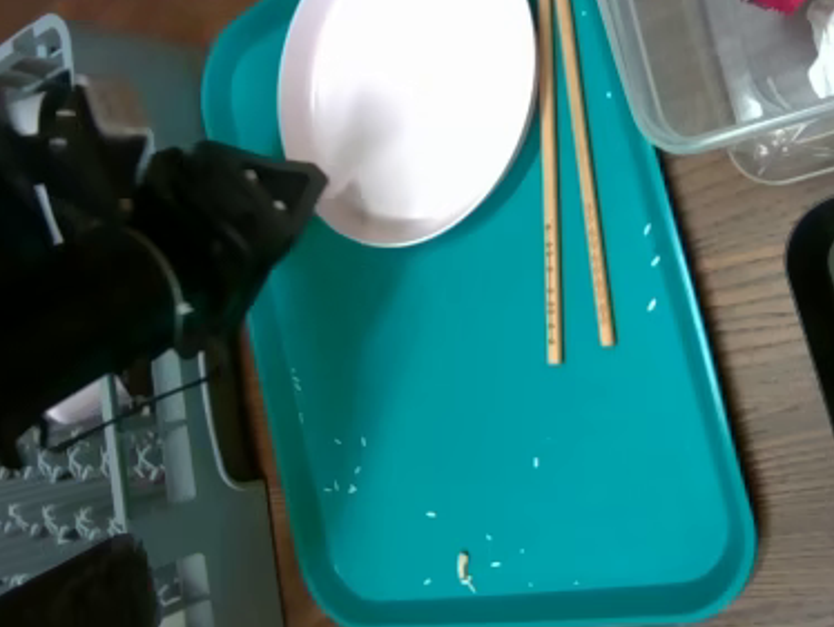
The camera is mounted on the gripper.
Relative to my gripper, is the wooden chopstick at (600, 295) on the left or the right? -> Right
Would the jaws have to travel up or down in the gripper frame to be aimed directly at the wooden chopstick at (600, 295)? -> Down
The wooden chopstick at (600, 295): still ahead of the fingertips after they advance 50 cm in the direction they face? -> No
